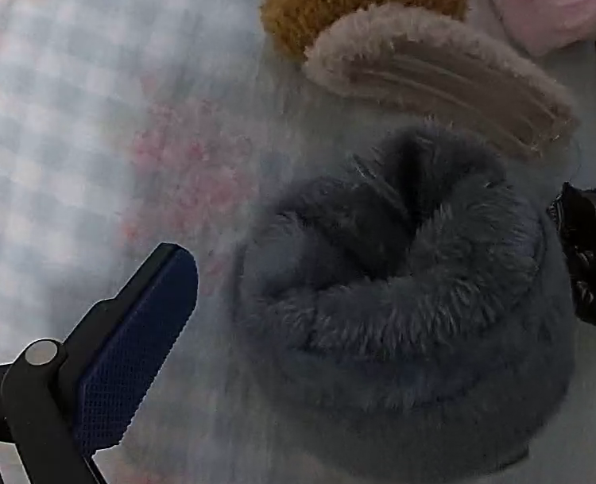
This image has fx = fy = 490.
What's farther from the viewpoint: the tan sock at 444,79 or the spot at pixel 507,283?
The tan sock at 444,79

How far from the camera would you say the spot at pixel 381,98 is? A rough figure will do. Spell it out.
Fifteen centimetres

Report the depth value at the spot at pixel 169,269. A rough figure will do. Spell it out.
Eleven centimetres

Could you tell me how far apart the spot at pixel 169,269 and the grey fuzzy sock roll at 404,301 really are? A rough figure will do. Spell it out.
Five centimetres

From where this photo was taken, how far away is the grey fuzzy sock roll at 404,301? A rough figure will do. Spell it out.
Ten centimetres

What's the z-distance of the spot at pixel 179,439 from the camera? A rough figure will do. Spell it out.
Sixteen centimetres

